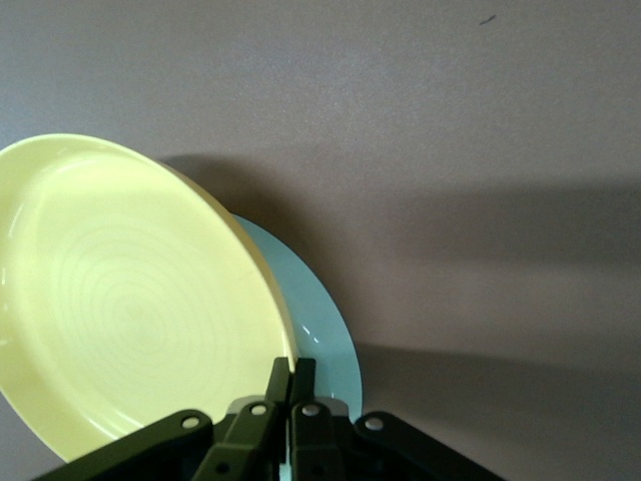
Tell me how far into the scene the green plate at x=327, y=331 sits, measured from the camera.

184 mm

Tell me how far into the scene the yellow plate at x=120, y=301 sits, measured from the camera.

194 mm

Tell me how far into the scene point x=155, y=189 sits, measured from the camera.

166 mm

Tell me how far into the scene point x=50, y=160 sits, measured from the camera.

170 mm

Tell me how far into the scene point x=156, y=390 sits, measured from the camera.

205 mm

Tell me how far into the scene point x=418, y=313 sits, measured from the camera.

166 mm

